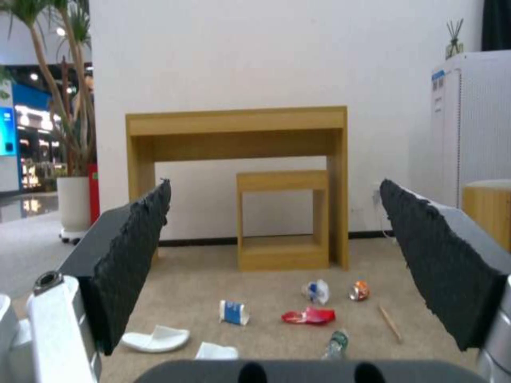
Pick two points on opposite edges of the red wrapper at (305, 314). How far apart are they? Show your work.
Physical size ~ 22.2 cm
Edge pixels: (282, 314), (335, 316)
Size in the image = sqrt((335 - 282)**2 + (316 - 314)**2) = 53 px
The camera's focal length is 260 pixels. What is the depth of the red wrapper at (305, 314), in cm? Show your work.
Distance = focal length * physical size / size in the image = 260 * 22.2 / 53 = 108.9 cm
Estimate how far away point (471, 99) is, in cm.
165.0
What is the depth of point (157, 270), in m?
1.702
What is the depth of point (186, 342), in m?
1.012
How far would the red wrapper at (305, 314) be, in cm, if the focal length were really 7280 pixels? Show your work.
Distance = focal length * physical size / size in the image = 7280 * 22.2 / 53 = 3049.4 cm
